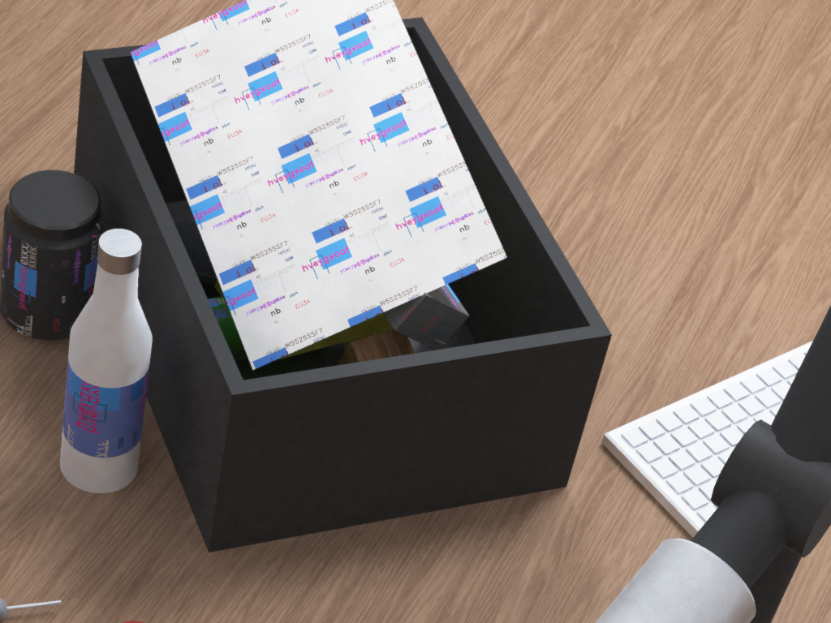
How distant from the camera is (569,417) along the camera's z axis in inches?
70.89

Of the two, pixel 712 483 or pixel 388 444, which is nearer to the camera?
pixel 388 444

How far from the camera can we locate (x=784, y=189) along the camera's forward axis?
7.182ft

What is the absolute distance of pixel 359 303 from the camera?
1.763 m

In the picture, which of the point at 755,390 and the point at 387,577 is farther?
the point at 755,390

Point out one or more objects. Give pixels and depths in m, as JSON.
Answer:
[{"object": "bottle", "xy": [107, 373], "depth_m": 1.693}]

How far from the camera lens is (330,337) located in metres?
1.821

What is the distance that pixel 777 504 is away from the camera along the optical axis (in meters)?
1.319

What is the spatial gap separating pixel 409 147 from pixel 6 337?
369 millimetres

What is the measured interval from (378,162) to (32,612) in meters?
0.431

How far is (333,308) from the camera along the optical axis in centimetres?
176.6

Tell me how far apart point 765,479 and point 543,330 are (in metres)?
0.526

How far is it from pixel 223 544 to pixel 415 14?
0.734 m

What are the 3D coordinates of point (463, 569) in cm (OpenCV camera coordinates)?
(3.7, 19.7, 178.3)

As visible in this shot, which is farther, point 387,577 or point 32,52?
point 32,52

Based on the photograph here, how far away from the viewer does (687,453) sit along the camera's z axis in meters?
1.888

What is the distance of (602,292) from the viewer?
80.38 inches

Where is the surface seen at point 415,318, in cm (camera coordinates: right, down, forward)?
(0.0, 0.5, 176.5)
